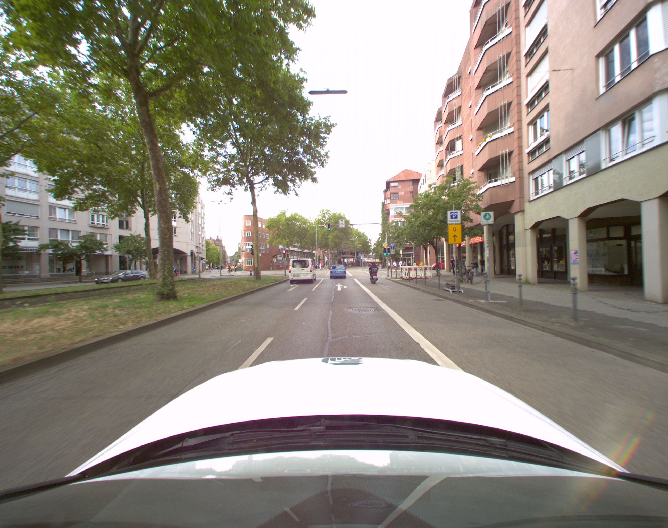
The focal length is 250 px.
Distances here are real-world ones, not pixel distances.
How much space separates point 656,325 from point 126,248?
151 ft

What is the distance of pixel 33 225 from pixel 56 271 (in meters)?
6.72

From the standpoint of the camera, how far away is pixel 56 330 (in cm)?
531

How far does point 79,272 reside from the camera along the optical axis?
33.0 metres

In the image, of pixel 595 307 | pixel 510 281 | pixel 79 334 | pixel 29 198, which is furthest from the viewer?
pixel 29 198

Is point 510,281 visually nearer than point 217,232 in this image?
Yes

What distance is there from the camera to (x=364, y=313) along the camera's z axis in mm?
7727

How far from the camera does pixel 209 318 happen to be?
7256 millimetres

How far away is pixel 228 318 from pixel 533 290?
40.4 ft

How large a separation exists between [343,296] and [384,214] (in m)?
61.7

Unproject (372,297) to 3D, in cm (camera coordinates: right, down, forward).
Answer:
(149, 153, 1105)

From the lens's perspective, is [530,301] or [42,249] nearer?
[530,301]

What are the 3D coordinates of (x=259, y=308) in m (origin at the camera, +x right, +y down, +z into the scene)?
(-2.72, 1.58, 8.57)

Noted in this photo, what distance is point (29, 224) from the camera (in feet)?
92.8

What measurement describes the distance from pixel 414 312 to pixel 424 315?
49cm

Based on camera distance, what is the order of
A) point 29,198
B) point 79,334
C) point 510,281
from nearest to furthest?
point 79,334, point 510,281, point 29,198

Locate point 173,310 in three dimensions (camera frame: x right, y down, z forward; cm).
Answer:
(-495, 142, 748)

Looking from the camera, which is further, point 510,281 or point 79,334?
point 510,281

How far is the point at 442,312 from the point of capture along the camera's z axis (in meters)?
7.55

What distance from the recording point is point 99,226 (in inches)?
1371

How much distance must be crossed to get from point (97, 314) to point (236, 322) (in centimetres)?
385

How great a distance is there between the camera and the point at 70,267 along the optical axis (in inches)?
1333

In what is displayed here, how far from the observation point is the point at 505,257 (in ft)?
77.9
